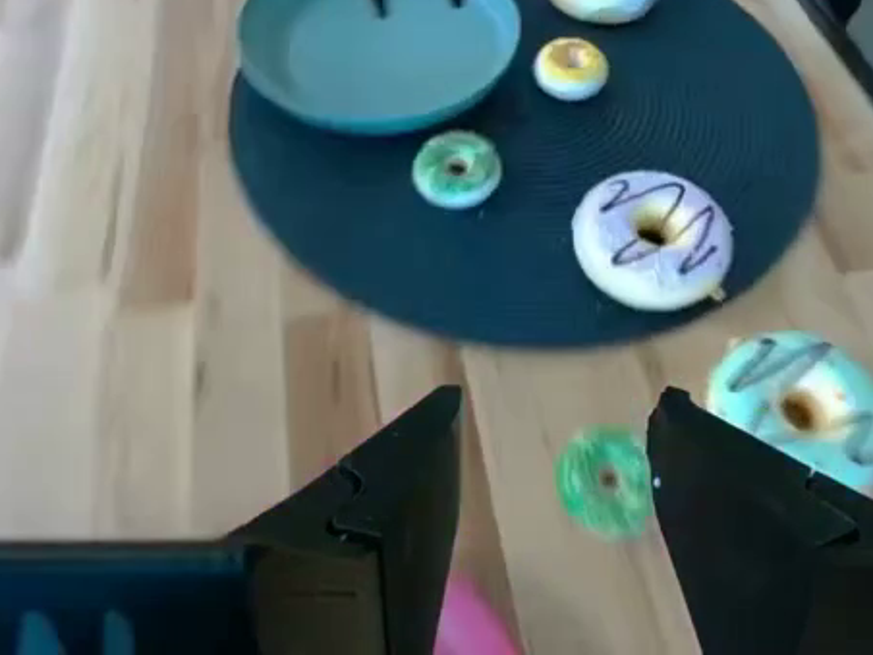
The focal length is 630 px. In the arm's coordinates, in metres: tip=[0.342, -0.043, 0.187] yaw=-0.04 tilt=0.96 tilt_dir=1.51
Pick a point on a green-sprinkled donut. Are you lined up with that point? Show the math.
Green-sprinkled donut: at (456, 165)
Spot straight below the gripper: (527, 615)
Offset right in the image ≈ -0.040 m
Offset up in the image ≈ 0.240 m
Image right, in the arm's axes = (cos(yaw), sin(yaw)) = (cos(-0.04), sin(-0.04)) = (0.999, -0.040)
Image up, in the arm's axes = (-sin(yaw), cos(yaw)) = (0.040, 0.999)
Move = offset right * image right + offset up * image up = -0.040 * (0.999, -0.040) + 0.240 * (0.040, 0.999) = (-0.030, 0.241) m
Goal = tip + move = (0.342, -0.043) + (-0.030, 0.241) = (0.312, 0.198) m
Length of the move = sqrt((-0.030)^2 + 0.241^2) = 0.243 m
Lined up (within 0.02 m)? 0.243 >= 0.02, so no
